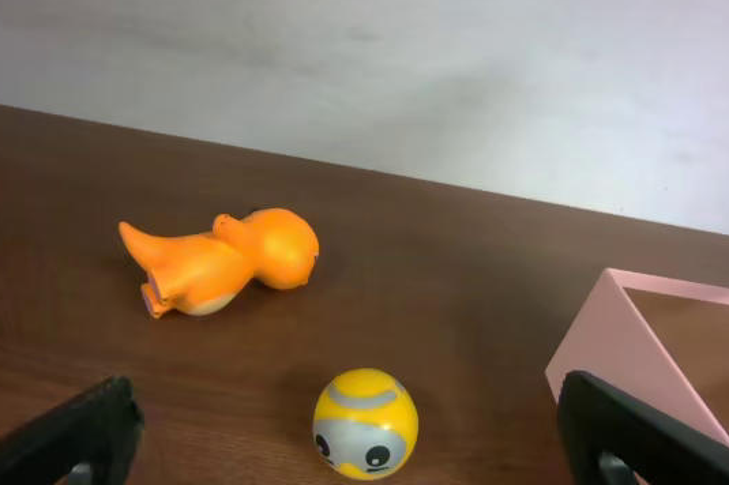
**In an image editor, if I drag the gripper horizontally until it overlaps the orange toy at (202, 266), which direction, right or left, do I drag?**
left

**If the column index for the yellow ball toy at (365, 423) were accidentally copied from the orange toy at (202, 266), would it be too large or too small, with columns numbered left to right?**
too small

